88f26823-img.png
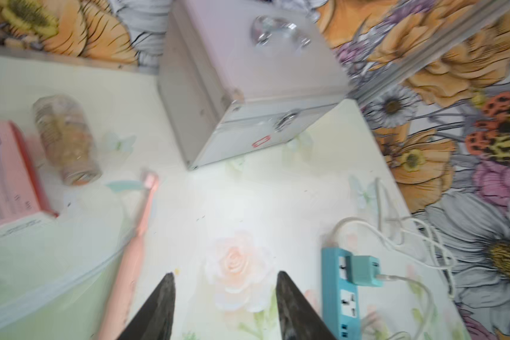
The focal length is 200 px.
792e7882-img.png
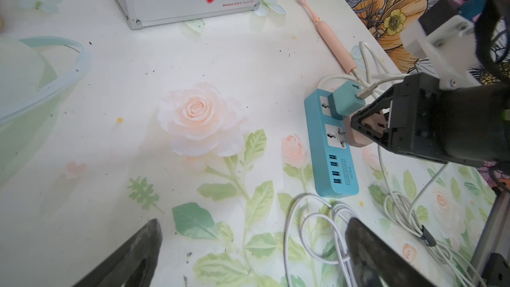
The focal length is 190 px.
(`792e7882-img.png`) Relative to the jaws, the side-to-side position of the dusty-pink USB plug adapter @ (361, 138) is 14.6 cm right.
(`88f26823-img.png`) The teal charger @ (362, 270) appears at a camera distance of 32.7 cm.
